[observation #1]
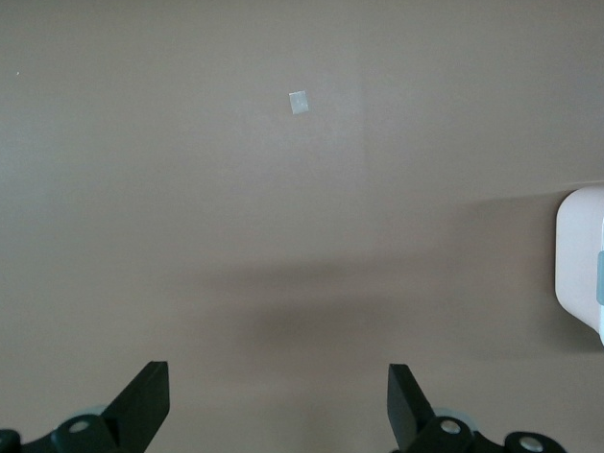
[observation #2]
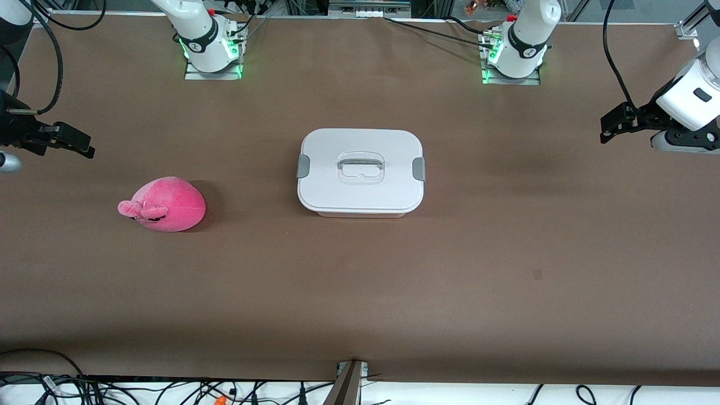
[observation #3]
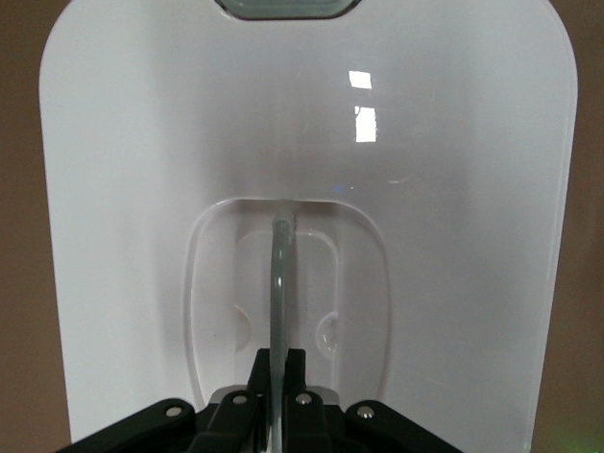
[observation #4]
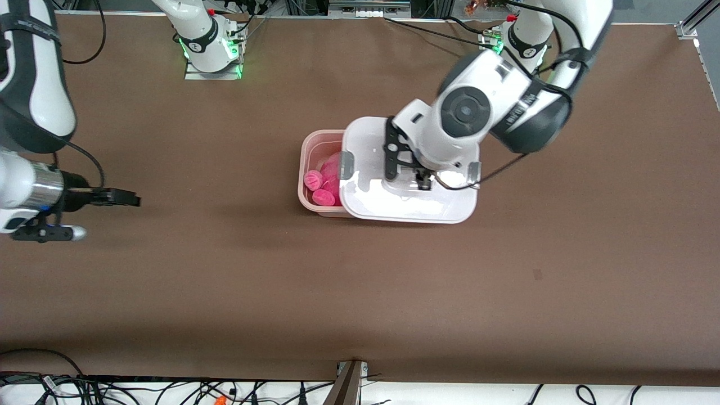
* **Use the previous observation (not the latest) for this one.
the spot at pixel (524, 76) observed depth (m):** 0.177
